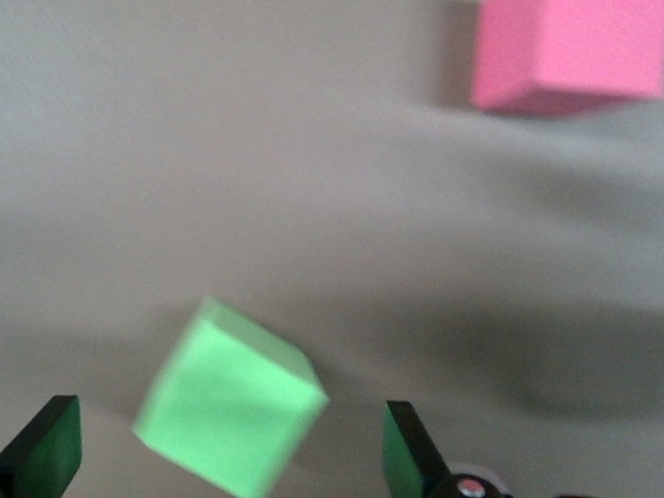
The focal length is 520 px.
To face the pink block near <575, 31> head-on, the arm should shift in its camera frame up.
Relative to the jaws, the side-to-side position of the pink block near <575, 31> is 146mm right.
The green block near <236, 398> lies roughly 58mm from the fingertips.
